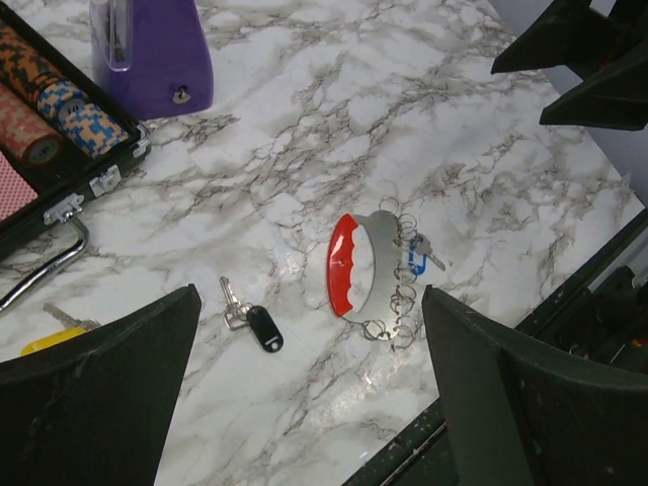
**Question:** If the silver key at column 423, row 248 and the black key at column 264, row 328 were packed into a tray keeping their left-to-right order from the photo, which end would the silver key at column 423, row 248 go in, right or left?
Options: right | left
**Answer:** right

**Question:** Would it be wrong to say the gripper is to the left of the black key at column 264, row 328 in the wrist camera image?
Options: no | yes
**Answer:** yes

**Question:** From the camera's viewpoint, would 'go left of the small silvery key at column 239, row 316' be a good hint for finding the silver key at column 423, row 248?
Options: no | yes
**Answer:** no

